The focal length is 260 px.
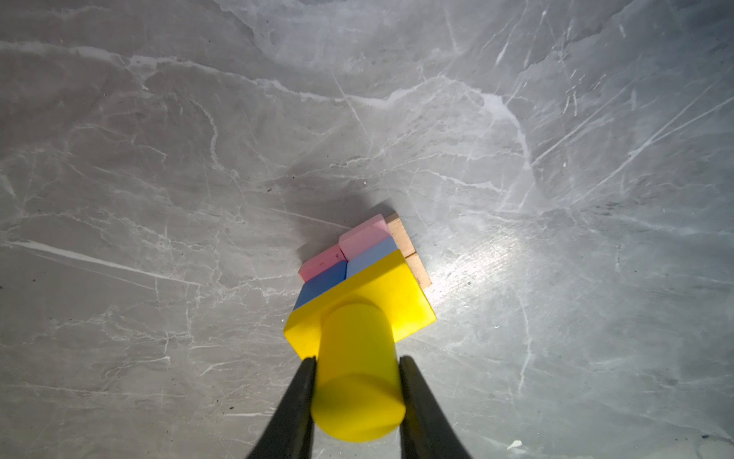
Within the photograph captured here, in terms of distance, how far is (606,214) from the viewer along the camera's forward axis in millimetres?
173

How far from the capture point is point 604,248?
0.586ft

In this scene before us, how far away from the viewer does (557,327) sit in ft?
0.64

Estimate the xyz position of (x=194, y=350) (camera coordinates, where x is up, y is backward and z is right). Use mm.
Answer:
(-93, -204, -129)

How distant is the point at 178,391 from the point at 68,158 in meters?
0.18

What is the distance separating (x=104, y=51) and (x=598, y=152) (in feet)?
1.01

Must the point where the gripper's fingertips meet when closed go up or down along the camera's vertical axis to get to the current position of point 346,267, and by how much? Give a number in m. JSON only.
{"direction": "up", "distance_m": 0.029}

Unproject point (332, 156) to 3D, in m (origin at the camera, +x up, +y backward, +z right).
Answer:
(0.041, -0.165, -0.016)

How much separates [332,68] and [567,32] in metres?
0.14

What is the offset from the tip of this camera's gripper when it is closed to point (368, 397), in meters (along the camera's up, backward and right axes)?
(0.003, 0.018, 0.004)

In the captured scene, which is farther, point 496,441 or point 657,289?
point 496,441

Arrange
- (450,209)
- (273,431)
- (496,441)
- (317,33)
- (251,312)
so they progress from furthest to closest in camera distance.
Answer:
(496,441), (251,312), (450,209), (317,33), (273,431)

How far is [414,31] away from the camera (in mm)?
147

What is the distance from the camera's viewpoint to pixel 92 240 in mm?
182

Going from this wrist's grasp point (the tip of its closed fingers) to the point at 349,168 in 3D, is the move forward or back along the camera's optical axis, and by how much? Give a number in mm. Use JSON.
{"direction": "forward", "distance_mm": 73}

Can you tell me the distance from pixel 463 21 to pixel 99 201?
255mm

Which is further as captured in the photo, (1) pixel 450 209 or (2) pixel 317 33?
(1) pixel 450 209

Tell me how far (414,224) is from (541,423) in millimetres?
202

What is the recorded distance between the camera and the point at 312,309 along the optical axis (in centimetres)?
11.3

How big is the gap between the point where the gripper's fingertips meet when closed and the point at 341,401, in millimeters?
17

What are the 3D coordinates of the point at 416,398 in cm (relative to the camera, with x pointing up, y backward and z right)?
(-4.5, -7.2, 1.7)

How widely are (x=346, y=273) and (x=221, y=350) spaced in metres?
0.14

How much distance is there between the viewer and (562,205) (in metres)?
0.17

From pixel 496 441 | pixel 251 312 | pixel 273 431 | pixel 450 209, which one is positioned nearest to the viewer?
pixel 273 431

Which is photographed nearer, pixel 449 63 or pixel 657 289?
pixel 449 63

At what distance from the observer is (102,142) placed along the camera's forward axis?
16.5cm

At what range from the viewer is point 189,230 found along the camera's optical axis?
179 millimetres
